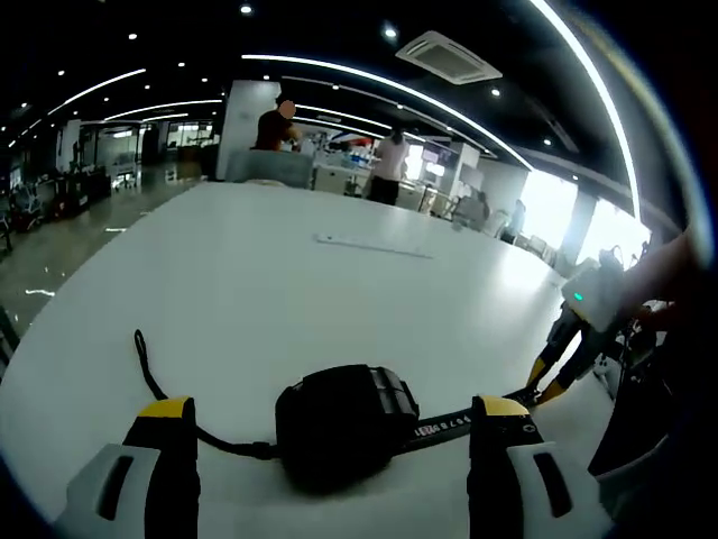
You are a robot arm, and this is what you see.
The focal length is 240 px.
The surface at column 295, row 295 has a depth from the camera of 30.3 centimetres.
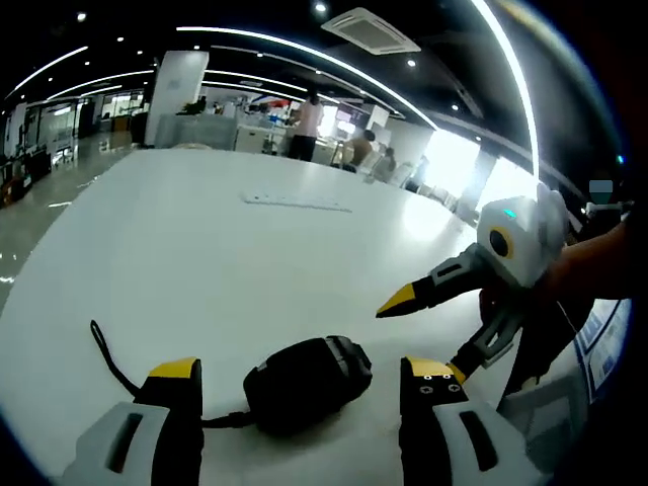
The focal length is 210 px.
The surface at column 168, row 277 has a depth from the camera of 21.8 centimetres.
